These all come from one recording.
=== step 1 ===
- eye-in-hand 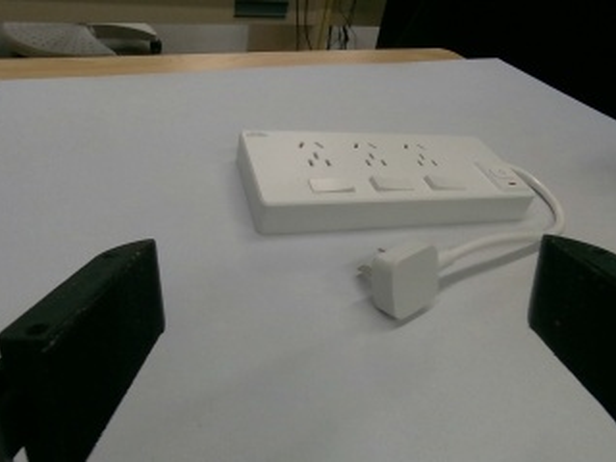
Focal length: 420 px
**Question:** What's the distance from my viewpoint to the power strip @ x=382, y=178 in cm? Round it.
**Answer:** 29 cm

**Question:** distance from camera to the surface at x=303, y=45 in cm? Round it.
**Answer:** 180 cm

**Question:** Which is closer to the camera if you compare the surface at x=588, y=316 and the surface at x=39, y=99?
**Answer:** the surface at x=588, y=316

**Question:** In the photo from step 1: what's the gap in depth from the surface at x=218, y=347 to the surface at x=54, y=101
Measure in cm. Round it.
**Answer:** 13 cm

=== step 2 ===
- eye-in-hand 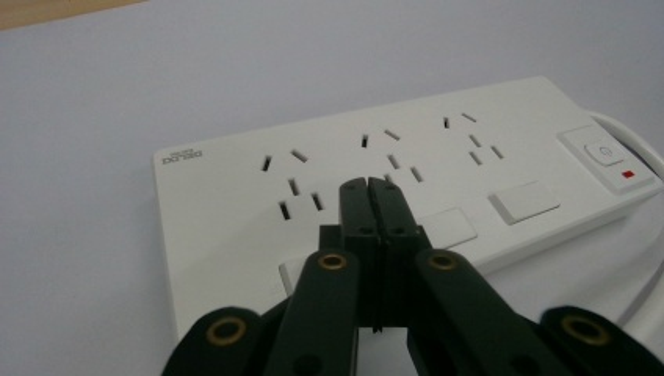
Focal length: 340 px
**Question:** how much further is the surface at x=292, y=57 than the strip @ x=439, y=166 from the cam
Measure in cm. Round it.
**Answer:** 8 cm

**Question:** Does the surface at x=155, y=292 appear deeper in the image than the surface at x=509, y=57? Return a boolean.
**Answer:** false

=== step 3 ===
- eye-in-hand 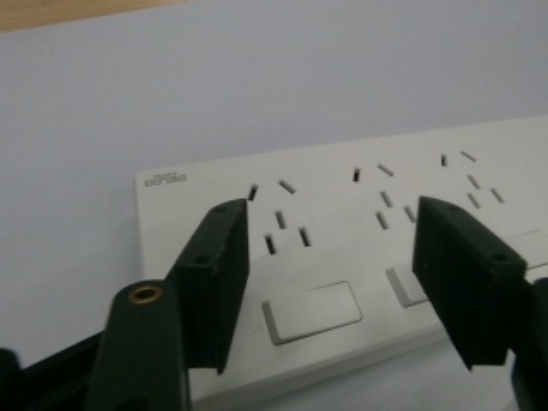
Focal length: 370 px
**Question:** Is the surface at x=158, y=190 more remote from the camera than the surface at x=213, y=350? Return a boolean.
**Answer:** true

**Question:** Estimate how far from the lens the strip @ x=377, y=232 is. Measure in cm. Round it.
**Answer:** 14 cm

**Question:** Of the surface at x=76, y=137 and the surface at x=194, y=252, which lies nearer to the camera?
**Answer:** the surface at x=194, y=252

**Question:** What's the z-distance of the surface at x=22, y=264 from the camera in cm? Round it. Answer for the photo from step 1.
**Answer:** 21 cm

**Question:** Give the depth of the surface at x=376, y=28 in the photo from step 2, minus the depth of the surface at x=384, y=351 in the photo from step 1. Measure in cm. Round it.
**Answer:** 4 cm

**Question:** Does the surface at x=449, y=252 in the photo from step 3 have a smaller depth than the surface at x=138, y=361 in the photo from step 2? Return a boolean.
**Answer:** true

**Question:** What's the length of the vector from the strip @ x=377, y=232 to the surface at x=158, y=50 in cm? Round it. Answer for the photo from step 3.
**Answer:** 18 cm

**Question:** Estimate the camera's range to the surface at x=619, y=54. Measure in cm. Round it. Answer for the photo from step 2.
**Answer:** 27 cm

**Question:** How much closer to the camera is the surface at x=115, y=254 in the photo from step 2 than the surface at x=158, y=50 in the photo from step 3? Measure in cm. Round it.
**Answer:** 10 cm

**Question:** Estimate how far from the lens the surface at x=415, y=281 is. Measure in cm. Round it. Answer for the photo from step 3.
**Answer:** 12 cm

